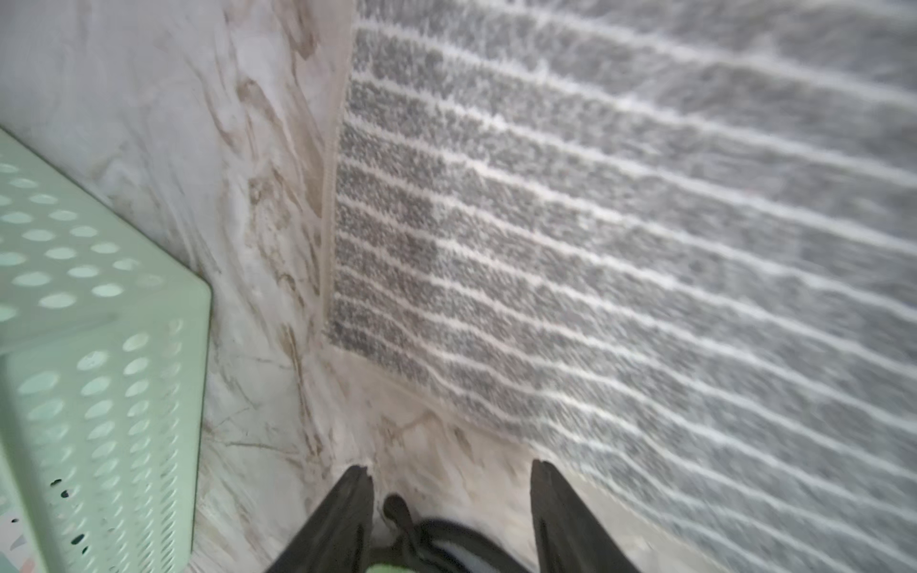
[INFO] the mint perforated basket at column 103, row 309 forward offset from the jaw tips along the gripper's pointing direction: 2.0 inches
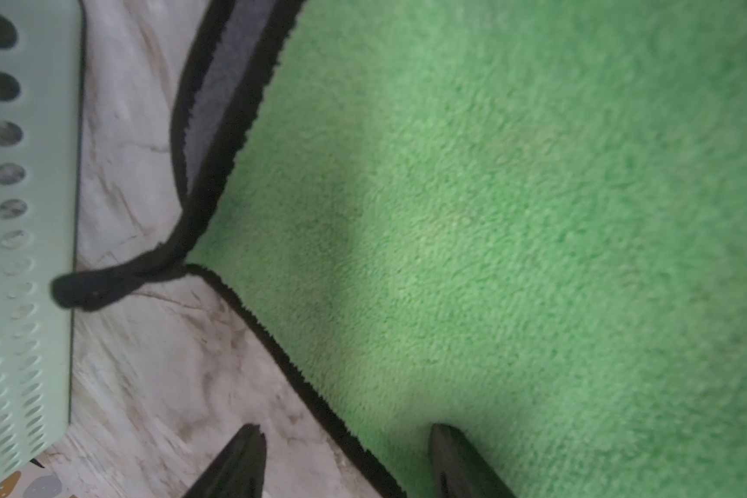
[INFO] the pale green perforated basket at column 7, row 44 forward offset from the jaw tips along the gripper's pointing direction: 1.4 inches
